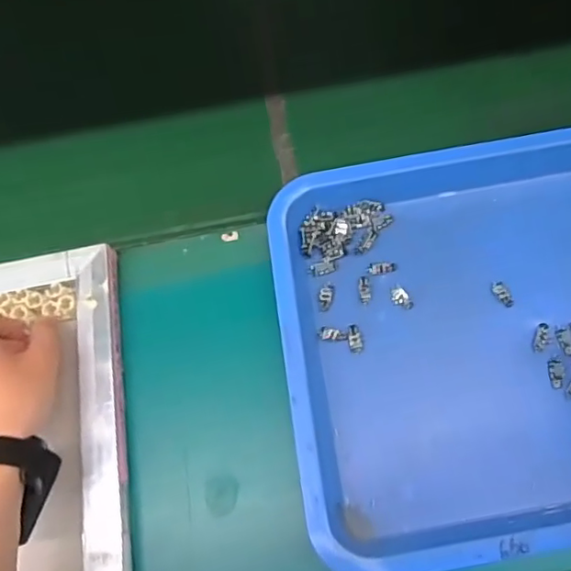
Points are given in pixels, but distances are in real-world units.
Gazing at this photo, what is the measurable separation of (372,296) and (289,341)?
8.9 cm

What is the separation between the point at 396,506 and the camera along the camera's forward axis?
0.44m

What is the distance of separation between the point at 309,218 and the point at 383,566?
300 mm

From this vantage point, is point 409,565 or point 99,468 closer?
point 409,565

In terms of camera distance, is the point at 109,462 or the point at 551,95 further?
the point at 551,95

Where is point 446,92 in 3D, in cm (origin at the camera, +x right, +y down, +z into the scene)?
(22.0, -26.1, 74.0)

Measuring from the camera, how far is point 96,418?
487 mm

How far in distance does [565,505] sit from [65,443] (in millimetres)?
414

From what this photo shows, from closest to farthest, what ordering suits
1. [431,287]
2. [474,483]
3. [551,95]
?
[474,483] < [431,287] < [551,95]

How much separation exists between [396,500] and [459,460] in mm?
61

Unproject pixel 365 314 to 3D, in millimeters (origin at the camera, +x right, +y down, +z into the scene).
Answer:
(74, 26, 491)

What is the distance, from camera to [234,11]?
747 mm

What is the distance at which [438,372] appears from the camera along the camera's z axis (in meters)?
0.46

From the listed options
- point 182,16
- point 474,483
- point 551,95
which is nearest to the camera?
point 474,483

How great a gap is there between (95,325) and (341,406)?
0.23m

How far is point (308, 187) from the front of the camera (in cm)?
52.1

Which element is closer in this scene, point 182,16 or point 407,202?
point 407,202

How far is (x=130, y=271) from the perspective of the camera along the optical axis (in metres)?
0.55

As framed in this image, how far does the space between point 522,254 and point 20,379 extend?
1.392ft

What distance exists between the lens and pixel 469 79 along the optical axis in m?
0.72

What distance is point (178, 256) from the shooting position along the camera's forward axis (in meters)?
0.55

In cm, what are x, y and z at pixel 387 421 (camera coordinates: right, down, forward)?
(8.8, 11.5, 46.1)

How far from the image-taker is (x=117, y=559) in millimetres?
446
